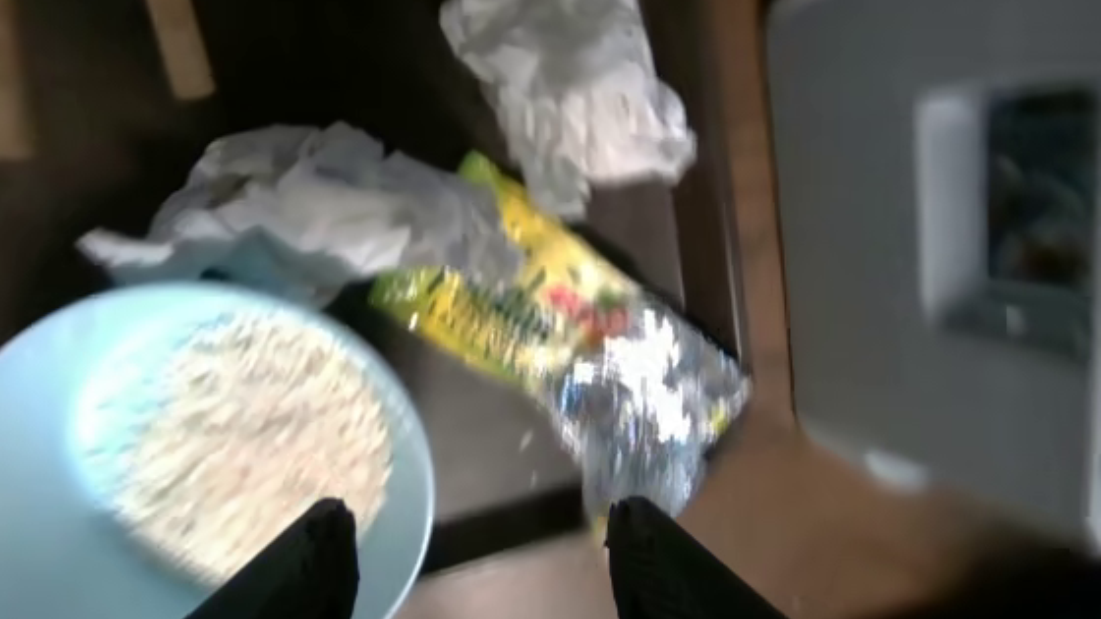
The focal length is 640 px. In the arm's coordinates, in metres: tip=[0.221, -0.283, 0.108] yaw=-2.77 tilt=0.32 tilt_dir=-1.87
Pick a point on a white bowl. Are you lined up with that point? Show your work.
White bowl: at (0, 521)
Going straight down, the gripper lands at: (400, 337)
Offset right in the image ~ -0.107 m
Offset up in the image ~ -0.038 m
Image right, in the arm's axes = (cos(yaw), sin(yaw)) = (cos(-2.77), sin(-2.77)) = (-0.932, -0.363)
Image up, in the arm's axes = (-sin(yaw), cos(yaw)) = (0.363, -0.932)
Move = offset right * image right + offset up * image up = -0.107 * (-0.932, -0.363) + (-0.038) * (0.363, -0.932) = (0.086, 0.074) m
New position = tip + move = (0.221, -0.283) + (0.086, 0.074) = (0.307, -0.209) m
Length of the move = sqrt(0.086**2 + 0.074**2) = 0.113 m
Lined up (within 0.02 m)? 0.113 >= 0.02, so no
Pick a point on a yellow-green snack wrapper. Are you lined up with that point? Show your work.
Yellow-green snack wrapper: at (571, 335)
Going straight down, the gripper lands at: (400, 337)
Offset right in the image ~ 0.052 m
Offset up in the image ~ 0.003 m
Image right, in the arm's axes = (cos(yaw), sin(yaw)) = (cos(-2.77), sin(-2.77)) = (-0.932, -0.363)
Image up, in the arm's axes = (-sin(yaw), cos(yaw)) = (0.363, -0.932)
Move = offset right * image right + offset up * image up = 0.052 * (-0.932, -0.363) + 0.003 * (0.363, -0.932) = (-0.047, -0.022) m
New position = tip + move = (0.221, -0.283) + (-0.047, -0.022) = (0.174, -0.305) m
Length of the move = sqrt((-0.047)**2 + (-0.022)**2) = 0.052 m
Lined up (within 0.02 m)? 0.052 >= 0.02, so no
